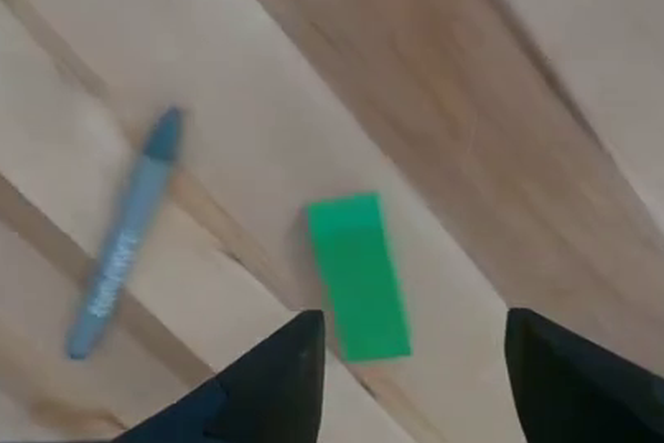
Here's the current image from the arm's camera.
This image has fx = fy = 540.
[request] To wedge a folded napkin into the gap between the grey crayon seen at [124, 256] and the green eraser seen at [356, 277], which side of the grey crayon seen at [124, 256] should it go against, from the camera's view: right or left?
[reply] Right.
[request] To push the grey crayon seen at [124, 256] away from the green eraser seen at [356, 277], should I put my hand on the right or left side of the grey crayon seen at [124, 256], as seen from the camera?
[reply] Right.
